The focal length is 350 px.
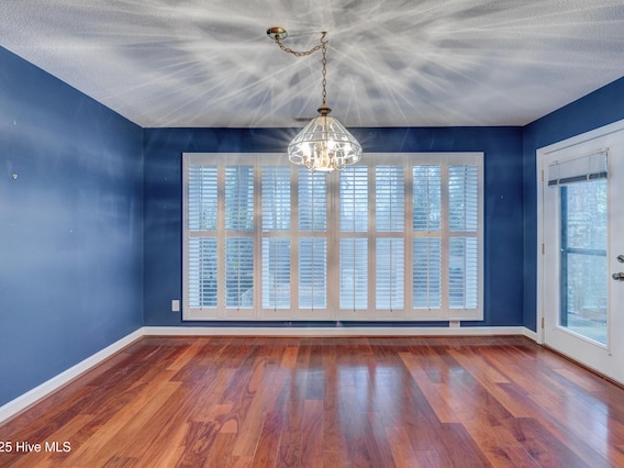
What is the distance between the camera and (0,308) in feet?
7.72

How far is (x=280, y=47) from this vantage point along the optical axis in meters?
2.30

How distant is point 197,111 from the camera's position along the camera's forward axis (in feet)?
11.8

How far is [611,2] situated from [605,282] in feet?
6.92

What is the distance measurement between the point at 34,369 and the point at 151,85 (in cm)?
234

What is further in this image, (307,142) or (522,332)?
(522,332)

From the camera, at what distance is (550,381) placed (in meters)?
2.80

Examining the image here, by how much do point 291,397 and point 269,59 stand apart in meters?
2.44

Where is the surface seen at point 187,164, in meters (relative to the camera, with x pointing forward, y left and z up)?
(4.11, 1.43, 0.80)

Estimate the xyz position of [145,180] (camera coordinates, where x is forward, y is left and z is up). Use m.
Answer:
(4.17, 1.93, 0.62)

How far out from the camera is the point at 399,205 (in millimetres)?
3971

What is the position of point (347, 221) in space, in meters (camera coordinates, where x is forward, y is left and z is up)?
(4.00, -0.41, 0.14)

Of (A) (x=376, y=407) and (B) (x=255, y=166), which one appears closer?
(A) (x=376, y=407)

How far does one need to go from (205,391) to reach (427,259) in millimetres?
2617

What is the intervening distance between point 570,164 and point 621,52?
1.12m

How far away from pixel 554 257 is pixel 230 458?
135 inches

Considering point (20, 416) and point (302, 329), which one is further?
point (302, 329)

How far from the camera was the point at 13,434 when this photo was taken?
221 cm

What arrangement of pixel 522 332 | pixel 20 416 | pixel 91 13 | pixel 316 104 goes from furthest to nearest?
1. pixel 522 332
2. pixel 316 104
3. pixel 20 416
4. pixel 91 13

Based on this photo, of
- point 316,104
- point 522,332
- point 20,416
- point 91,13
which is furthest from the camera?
point 522,332

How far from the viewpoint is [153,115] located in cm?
374

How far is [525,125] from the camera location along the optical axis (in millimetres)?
3940

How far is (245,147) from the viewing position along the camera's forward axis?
411 centimetres
